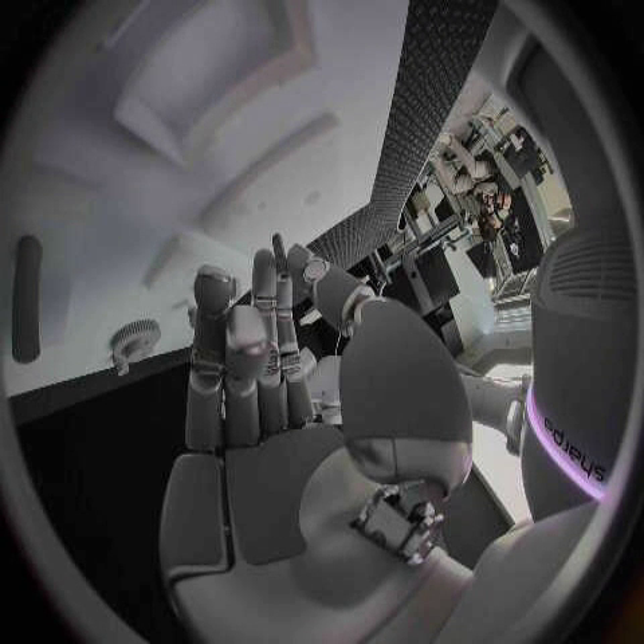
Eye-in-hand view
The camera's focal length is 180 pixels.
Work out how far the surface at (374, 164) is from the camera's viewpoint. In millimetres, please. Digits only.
157
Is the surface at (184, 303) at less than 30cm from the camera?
Yes
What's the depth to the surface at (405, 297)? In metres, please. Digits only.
1.141
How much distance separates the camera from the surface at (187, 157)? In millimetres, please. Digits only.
62
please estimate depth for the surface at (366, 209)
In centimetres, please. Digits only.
26.4
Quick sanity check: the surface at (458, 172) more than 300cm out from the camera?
No
